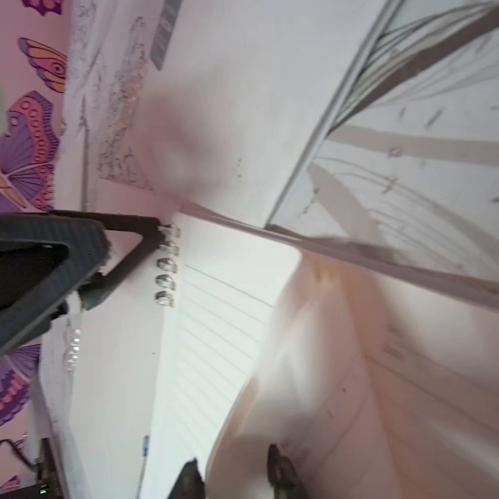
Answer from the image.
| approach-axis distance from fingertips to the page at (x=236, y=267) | 78 millimetres |
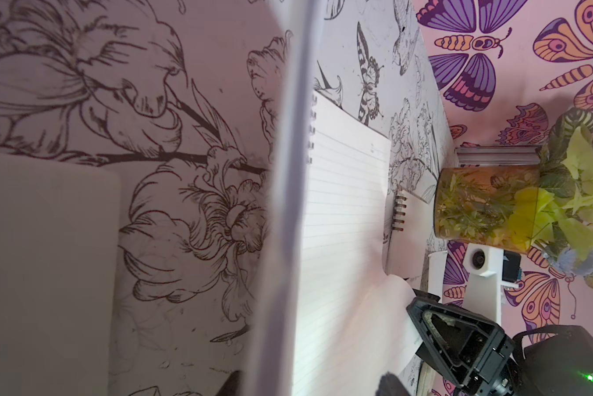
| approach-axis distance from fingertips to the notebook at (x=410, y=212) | 347 millimetres |
